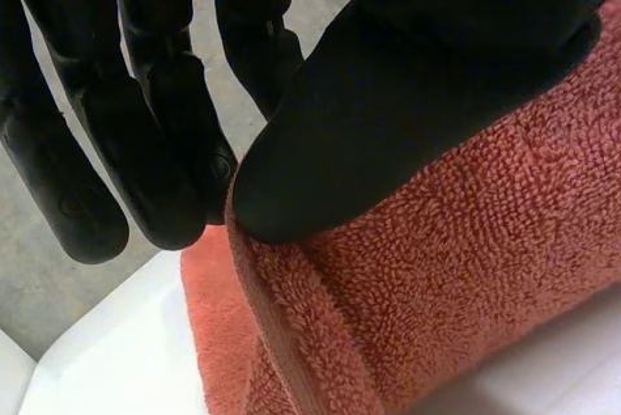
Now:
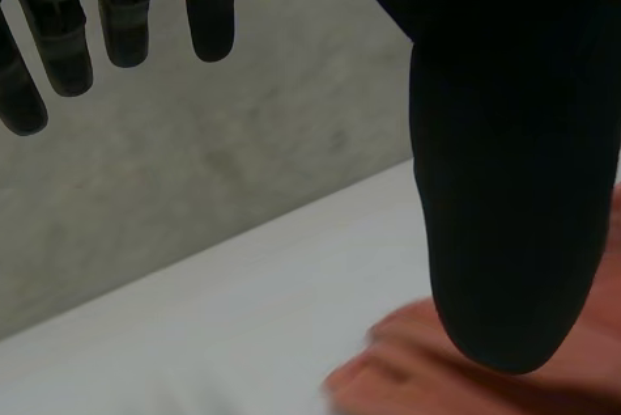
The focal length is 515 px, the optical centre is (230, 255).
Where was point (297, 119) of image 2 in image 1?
out of view
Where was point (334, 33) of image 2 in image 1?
out of view
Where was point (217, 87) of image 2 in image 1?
out of view
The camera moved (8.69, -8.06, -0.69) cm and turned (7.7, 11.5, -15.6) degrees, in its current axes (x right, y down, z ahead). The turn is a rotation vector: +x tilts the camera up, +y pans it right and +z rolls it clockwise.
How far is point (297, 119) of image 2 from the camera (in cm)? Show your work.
Match in image 1: out of view, so can't triangulate
Depth by eye ≈ 73.1 cm
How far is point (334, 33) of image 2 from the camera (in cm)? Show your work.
Match in image 1: out of view, so can't triangulate
Depth by eye ≈ 72.6 cm
